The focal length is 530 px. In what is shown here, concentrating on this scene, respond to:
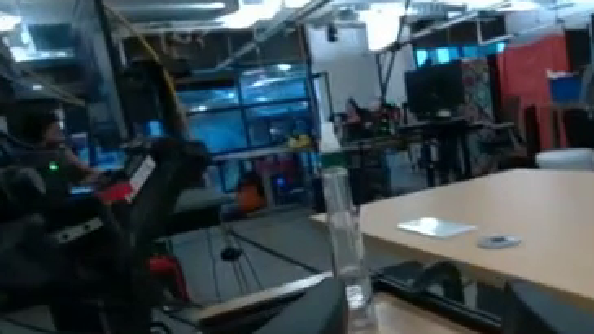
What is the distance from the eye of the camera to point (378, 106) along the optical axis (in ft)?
17.21

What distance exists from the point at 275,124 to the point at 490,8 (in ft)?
8.05

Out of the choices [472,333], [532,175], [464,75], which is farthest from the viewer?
[464,75]

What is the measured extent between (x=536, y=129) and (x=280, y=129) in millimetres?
2601

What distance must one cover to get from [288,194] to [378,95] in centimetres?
137.9

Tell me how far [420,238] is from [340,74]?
4572 mm

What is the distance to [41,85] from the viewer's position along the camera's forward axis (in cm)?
433.8

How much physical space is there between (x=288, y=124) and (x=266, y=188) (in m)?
0.69

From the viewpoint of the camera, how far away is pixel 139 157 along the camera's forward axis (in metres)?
0.80

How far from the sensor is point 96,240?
0.56 meters

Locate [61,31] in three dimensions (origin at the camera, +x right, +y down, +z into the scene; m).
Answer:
(-1.783, -1.024, 4.415)

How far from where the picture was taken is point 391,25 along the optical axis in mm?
5438

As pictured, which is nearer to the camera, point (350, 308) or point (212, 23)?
point (350, 308)

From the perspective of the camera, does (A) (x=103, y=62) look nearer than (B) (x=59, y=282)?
No

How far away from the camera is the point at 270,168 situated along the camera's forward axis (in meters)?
5.21

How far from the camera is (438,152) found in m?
4.26

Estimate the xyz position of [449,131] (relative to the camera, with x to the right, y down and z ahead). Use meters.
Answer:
(1.249, -0.293, 4.194)

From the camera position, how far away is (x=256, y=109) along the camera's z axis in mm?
5350

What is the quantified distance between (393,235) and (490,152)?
3.12m

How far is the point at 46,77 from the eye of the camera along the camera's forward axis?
172.07 inches

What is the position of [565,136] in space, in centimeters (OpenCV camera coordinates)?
(169.6, -20.2, 314.5)

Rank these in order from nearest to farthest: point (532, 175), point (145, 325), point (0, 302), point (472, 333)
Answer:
point (0, 302), point (472, 333), point (145, 325), point (532, 175)

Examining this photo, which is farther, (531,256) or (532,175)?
(532,175)
